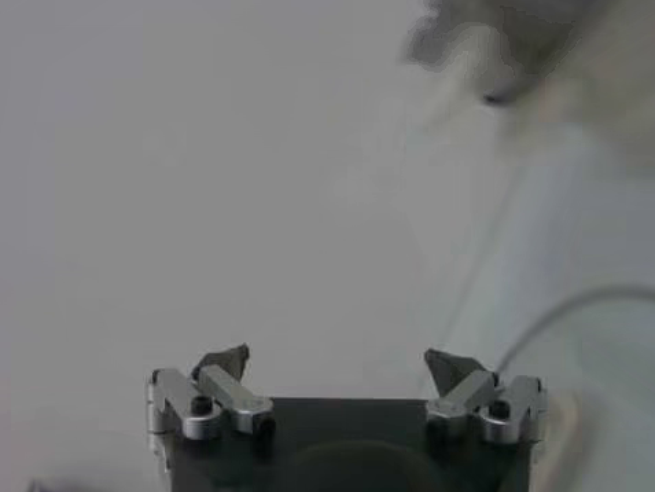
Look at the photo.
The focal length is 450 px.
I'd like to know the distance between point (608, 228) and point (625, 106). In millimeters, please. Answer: 131
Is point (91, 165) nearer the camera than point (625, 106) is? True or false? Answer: false
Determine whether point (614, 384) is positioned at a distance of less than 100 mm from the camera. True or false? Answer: false
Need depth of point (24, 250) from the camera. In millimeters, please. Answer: 604
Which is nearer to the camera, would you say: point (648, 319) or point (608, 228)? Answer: point (648, 319)
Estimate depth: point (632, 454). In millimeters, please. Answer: 281
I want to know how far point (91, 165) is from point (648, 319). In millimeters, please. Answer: 622
